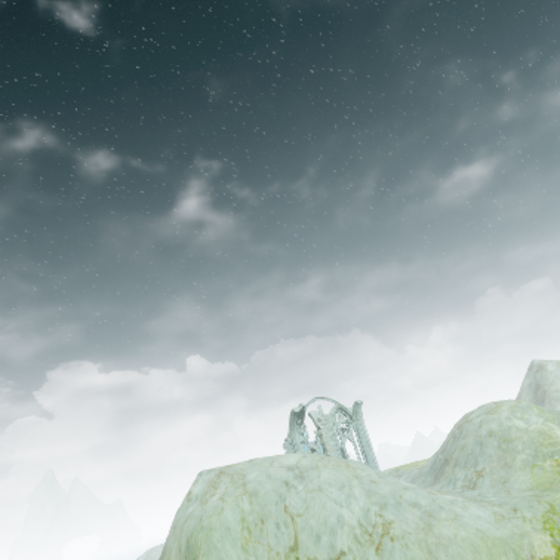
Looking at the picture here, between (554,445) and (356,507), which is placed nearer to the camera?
(356,507)

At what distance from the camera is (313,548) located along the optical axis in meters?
19.6

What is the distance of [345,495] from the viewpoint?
2108 centimetres

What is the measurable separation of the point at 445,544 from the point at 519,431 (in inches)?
376

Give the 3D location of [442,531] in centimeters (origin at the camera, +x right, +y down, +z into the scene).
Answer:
(676, 1063, 1854)

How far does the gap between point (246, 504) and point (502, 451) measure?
1384 cm

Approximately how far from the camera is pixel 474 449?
83.8 ft

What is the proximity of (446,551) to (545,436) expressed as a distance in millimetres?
9496

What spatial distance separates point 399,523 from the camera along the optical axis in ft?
63.3

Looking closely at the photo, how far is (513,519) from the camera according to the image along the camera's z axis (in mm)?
18604

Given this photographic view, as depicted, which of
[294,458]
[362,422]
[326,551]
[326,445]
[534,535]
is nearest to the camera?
[534,535]

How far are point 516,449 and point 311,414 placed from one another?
28.7m

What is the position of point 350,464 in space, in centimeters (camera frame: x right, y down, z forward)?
(362, 969, 2326)

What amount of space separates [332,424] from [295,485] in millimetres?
28501

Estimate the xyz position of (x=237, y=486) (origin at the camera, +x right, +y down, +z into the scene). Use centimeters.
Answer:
(-211, 1069, 2295)

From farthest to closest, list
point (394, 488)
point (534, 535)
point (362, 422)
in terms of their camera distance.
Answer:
point (362, 422), point (394, 488), point (534, 535)

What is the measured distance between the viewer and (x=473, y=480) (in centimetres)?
2405

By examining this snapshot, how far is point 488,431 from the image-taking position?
84.3 ft

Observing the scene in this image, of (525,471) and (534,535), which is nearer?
(534,535)

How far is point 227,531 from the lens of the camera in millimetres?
20759

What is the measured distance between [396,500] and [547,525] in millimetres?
6065

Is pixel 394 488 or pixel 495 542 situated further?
pixel 394 488

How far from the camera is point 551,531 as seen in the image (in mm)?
17524
